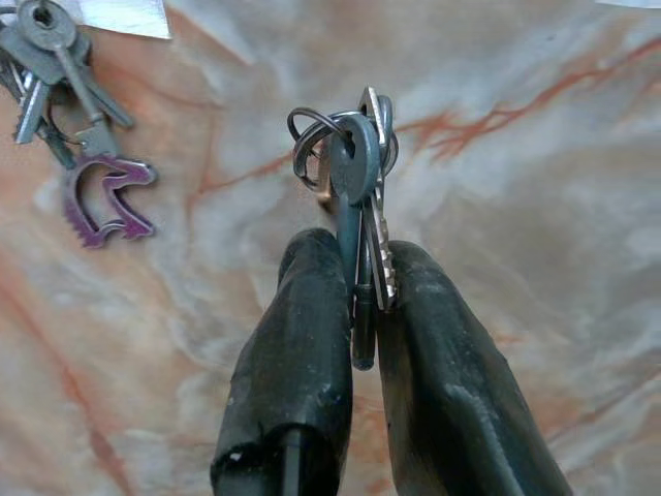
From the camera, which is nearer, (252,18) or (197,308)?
(252,18)

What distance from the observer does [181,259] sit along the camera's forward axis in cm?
23.2

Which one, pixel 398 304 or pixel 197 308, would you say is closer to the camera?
pixel 398 304

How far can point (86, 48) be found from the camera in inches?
6.82

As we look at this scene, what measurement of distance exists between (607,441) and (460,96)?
0.972 ft

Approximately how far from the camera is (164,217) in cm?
21.8

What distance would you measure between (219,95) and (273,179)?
4.6 centimetres

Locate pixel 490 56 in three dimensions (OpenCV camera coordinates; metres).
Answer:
(0.073, -0.082, 0.180)

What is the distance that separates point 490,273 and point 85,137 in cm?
22.0

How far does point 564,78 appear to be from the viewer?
184 millimetres

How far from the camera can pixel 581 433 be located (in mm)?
307

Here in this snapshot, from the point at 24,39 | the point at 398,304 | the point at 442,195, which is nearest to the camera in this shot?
the point at 398,304

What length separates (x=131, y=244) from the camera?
0.23 meters

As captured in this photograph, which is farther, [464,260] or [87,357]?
[87,357]

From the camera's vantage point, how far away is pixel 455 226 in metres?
0.22

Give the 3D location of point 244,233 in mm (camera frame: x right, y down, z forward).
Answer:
(-43, -5, 223)

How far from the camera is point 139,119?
0.19m

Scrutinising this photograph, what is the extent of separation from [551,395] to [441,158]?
0.651 feet

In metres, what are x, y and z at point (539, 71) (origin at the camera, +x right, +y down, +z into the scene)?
(0.097, -0.077, 0.183)

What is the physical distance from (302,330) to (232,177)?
0.16 m

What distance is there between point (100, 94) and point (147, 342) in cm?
15.4

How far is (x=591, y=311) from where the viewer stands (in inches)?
9.78

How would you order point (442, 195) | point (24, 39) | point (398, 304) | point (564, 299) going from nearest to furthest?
1. point (398, 304)
2. point (24, 39)
3. point (442, 195)
4. point (564, 299)
